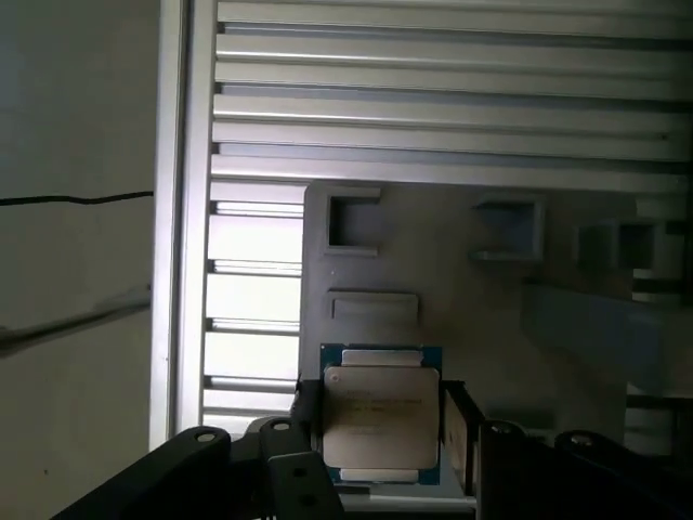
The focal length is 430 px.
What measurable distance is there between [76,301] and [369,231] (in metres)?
1.153

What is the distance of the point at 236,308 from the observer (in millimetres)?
290

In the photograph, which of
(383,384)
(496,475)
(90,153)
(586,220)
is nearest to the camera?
(496,475)

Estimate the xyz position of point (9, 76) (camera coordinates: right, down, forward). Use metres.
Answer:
(-0.901, -0.503, 1.129)

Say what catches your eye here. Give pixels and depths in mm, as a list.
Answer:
- cpu [382,417]: 156 mm
- grey tray [455,314]: 280 mm

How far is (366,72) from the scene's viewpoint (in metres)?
0.282

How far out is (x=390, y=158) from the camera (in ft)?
0.931

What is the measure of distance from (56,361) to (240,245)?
1165 mm

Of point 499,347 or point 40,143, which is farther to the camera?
point 40,143

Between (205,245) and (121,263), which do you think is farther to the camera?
(121,263)

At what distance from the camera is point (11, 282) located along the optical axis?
3.767ft

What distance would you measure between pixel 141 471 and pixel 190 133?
0.246 metres

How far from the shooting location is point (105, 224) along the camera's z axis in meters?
1.137

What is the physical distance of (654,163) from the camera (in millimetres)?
280

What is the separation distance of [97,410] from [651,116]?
53.07 inches

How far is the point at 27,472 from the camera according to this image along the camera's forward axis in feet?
3.894

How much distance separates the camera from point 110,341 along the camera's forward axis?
1.152 m

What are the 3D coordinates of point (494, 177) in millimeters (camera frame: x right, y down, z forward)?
(97, -58, 282)
